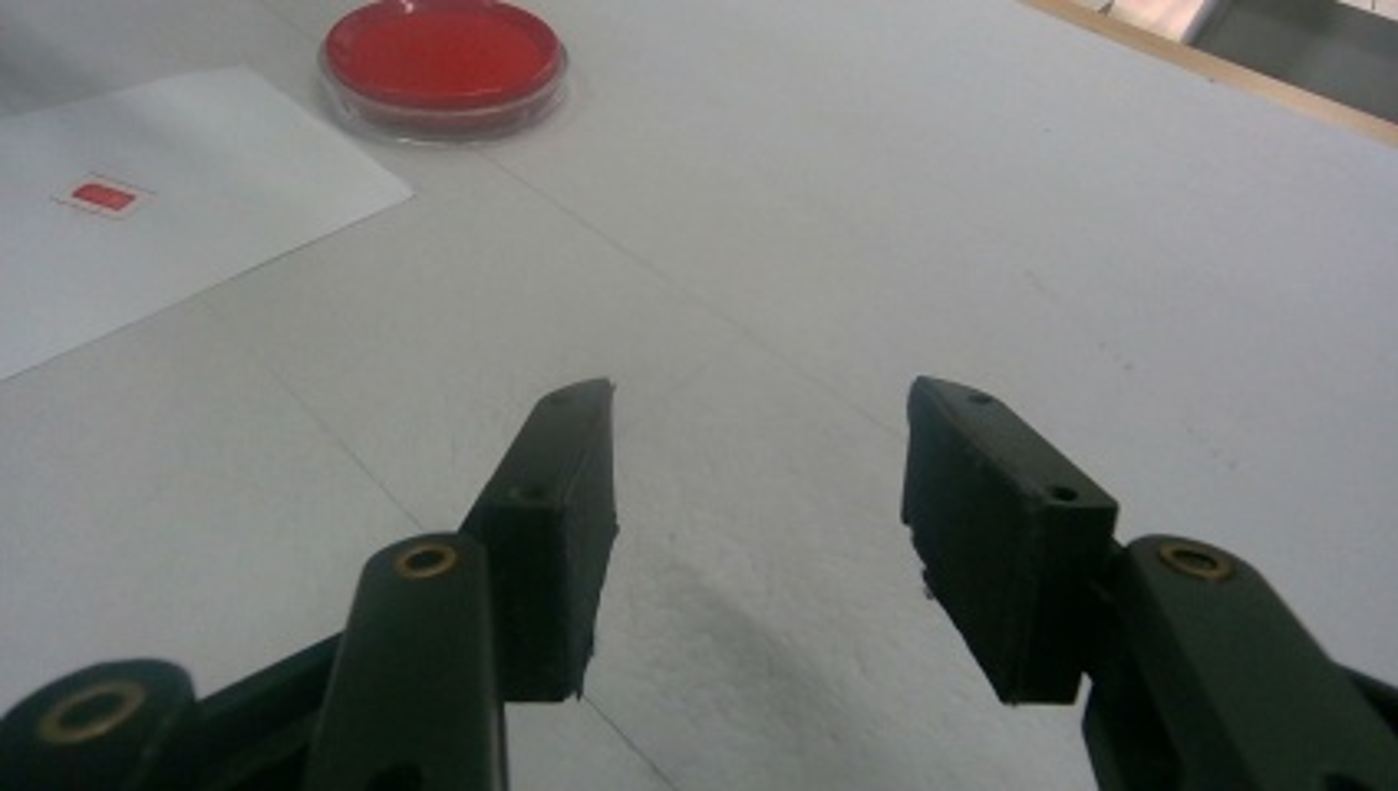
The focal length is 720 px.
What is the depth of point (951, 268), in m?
0.216
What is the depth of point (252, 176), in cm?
20.4
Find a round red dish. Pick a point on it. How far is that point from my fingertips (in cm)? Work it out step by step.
Where the fingertips would meet: at (754, 449), depth ≈ 11.2 cm
Round red dish: at (443, 67), depth ≈ 23.0 cm
Forward = object depth - fingertip depth = 23.0 - 11.2 = 11.8 cm
Right of the fingertips ≈ -9.1 cm
Down from the fingertips ≈ -11.5 cm
Distance = sqrt(forward^2 + right^2 + down^2) = sqrt(11.8^2 + (-9.1)^2 + (-11.5)^2) = 18.8 cm
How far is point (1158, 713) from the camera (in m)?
0.062
